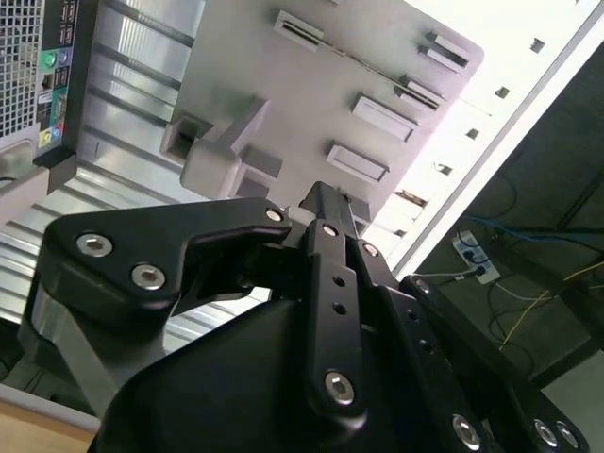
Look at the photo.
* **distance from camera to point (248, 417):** 6 cm
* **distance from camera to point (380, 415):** 7 cm
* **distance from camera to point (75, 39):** 30 cm
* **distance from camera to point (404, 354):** 8 cm
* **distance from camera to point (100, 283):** 7 cm
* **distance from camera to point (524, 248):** 129 cm
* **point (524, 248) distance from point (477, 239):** 17 cm
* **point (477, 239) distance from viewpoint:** 130 cm
